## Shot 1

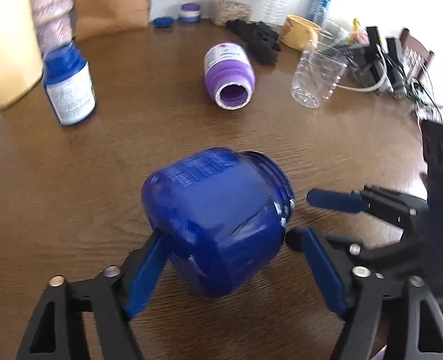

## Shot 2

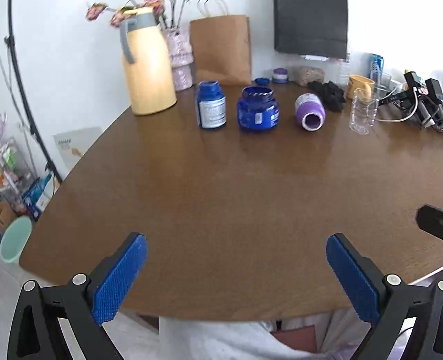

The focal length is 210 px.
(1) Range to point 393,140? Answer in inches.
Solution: 14.8
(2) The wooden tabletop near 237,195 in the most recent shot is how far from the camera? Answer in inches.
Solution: 11.6
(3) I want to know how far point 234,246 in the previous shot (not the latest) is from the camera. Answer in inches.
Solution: 3.5
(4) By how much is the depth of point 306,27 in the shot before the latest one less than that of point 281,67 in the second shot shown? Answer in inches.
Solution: 13.5
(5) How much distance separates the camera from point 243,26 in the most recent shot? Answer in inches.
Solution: 23.0
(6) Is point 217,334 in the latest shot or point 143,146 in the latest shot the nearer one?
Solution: point 217,334 in the latest shot
